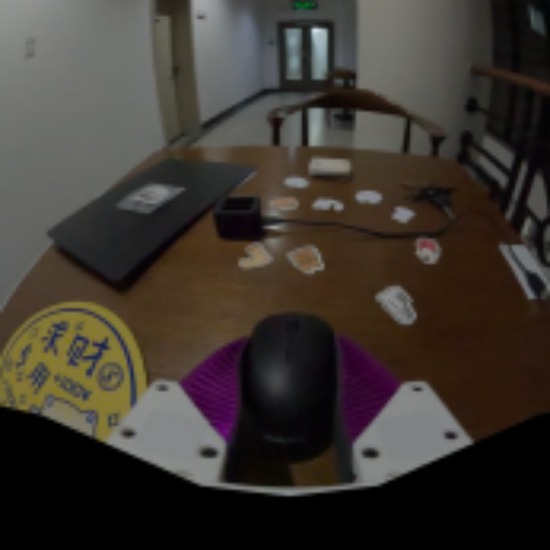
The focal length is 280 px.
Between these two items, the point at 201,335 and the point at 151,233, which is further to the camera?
the point at 151,233

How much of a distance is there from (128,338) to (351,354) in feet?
0.61

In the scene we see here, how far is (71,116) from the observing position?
1246 mm

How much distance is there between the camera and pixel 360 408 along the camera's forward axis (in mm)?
90

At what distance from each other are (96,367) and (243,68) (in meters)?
5.51

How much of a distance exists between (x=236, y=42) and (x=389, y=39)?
400.3 cm

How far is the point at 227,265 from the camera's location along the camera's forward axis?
284 millimetres

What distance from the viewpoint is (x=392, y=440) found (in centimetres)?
7.0

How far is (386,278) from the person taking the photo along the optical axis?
256 mm

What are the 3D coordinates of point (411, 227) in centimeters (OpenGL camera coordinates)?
(17.1, 5.7, -31.5)

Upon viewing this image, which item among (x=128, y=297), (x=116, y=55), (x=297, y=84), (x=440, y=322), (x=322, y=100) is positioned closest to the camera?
(x=440, y=322)

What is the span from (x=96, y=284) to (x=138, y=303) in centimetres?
7.2

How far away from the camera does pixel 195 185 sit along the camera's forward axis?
0.41 m

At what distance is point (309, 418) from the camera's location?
10.8 cm

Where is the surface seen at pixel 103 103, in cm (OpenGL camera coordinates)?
(-135.3, 125.0, -150.2)

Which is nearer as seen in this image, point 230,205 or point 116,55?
point 230,205

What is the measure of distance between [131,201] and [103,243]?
10.7cm

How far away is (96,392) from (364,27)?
70.81 inches

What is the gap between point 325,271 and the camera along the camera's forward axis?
269 millimetres

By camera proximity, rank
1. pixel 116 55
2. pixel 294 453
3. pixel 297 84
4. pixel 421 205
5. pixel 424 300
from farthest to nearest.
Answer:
pixel 297 84
pixel 116 55
pixel 421 205
pixel 424 300
pixel 294 453

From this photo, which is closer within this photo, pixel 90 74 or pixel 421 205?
pixel 421 205

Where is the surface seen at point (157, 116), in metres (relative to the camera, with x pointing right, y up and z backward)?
(-1.204, 1.535, -2.256)

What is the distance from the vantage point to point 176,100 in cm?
287.3
